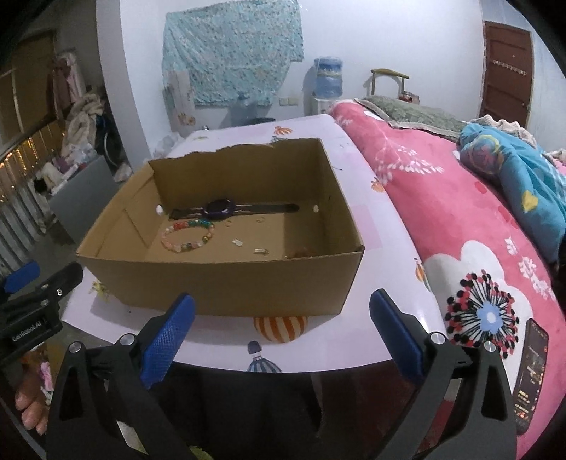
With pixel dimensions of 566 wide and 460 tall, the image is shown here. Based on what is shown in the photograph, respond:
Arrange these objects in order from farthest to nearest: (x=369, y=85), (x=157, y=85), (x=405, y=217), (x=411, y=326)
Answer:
(x=369, y=85), (x=157, y=85), (x=405, y=217), (x=411, y=326)

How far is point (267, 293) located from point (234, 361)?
9.2 cm

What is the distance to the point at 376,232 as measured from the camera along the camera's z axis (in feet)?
0.953

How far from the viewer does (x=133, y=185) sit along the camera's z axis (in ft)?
0.917

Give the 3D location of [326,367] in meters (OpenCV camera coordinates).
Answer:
(0.047, 0.136, 0.187)

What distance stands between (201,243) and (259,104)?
1.951 meters

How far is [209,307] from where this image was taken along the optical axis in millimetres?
216

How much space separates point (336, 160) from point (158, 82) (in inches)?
79.80

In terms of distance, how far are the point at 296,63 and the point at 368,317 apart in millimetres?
2123

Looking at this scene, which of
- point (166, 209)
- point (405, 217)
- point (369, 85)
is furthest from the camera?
point (369, 85)

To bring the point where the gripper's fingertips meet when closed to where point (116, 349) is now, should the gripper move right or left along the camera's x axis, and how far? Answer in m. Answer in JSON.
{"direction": "left", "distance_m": 0.061}

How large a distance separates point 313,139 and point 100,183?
1.595 metres

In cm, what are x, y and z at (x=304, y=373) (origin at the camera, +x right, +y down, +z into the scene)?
(2.4, 14.3, 18.9)

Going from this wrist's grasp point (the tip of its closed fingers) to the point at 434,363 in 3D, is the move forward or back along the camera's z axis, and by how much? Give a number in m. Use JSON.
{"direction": "back", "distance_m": 0.081}

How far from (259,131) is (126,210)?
0.551 meters

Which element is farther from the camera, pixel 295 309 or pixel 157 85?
pixel 157 85

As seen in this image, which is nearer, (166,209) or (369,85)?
(166,209)

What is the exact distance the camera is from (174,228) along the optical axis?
344 millimetres

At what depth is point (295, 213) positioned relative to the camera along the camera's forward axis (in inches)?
13.81

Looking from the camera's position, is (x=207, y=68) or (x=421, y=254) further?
(x=207, y=68)

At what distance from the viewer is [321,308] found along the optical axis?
21.3cm

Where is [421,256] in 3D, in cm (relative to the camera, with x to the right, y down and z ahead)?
(19.7, 3.2, 25.7)

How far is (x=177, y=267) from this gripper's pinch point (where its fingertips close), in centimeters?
9.1

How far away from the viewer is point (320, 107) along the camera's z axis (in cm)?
166.5

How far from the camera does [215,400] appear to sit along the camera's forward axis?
16.8 cm

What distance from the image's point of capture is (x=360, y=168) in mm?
418

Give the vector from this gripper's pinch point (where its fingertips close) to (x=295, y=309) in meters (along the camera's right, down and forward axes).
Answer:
(0.014, 0.042, 0.084)
